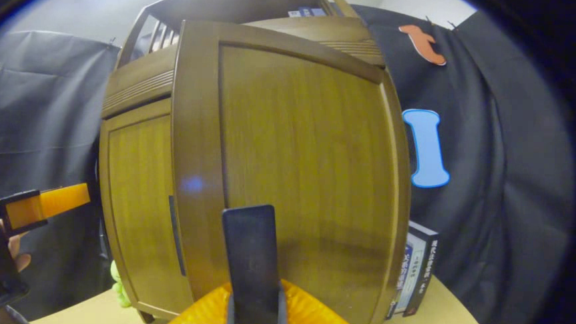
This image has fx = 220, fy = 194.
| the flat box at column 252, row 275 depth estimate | 108 millimeters |
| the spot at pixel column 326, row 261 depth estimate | 174 millimeters |
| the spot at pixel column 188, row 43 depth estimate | 134 millimeters |
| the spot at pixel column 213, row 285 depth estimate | 117 millimeters |
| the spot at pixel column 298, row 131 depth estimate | 176 millimeters |
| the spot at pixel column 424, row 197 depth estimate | 680 millimeters |
